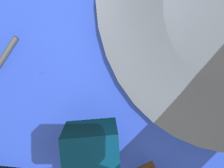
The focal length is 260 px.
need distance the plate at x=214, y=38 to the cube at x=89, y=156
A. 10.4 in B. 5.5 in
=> B
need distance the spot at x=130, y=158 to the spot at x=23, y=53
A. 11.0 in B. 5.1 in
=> B
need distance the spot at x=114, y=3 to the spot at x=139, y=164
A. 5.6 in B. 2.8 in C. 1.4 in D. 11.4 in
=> A
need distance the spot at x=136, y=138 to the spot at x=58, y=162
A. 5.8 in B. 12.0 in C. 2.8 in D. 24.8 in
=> C
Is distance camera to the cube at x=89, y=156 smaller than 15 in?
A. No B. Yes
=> B
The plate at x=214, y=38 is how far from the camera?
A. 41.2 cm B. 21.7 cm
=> B
